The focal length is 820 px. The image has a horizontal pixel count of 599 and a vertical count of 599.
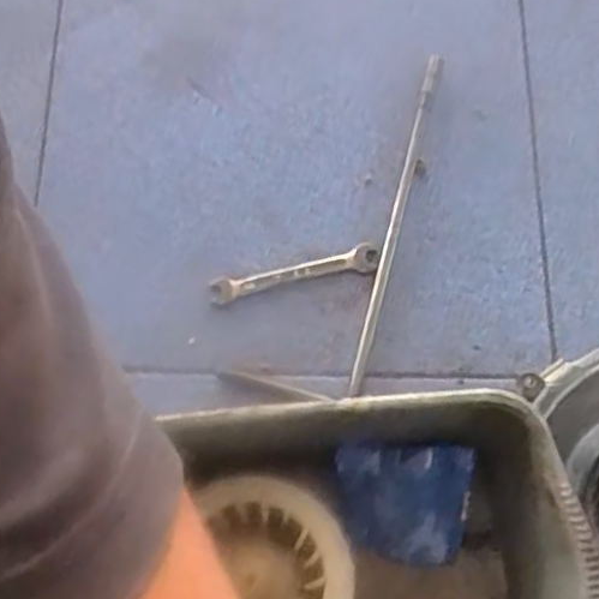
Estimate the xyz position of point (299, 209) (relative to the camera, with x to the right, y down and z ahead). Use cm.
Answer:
(0.0, -7.3, 66.3)

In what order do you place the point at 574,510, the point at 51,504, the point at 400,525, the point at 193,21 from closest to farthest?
1. the point at 51,504
2. the point at 574,510
3. the point at 400,525
4. the point at 193,21

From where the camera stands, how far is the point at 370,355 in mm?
631

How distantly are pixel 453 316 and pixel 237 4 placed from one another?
34.6cm

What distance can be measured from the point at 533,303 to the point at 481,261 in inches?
2.03

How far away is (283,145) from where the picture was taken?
67.6cm

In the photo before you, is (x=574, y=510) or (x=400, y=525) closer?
(x=574, y=510)

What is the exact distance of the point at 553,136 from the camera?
0.70 meters

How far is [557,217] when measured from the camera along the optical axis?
2.214ft

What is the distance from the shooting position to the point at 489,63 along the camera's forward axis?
721mm

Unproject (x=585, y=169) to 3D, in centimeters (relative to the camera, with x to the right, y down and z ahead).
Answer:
(24.0, -10.9, 68.7)

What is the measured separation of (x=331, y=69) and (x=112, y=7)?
21.2 cm

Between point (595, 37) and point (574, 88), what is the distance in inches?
2.17

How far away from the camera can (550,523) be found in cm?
50.6

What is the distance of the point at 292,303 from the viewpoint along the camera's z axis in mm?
639

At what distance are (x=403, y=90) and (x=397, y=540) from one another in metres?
0.38

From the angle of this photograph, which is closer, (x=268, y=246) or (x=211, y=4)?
(x=268, y=246)

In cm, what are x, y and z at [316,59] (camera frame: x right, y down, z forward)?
(1.5, -21.3, 72.0)

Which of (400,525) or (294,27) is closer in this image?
(400,525)

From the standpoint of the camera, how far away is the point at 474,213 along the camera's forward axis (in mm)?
664

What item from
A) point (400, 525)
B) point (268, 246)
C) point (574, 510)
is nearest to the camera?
point (574, 510)

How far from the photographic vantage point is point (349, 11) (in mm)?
740

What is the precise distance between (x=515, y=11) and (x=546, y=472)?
1.440 feet
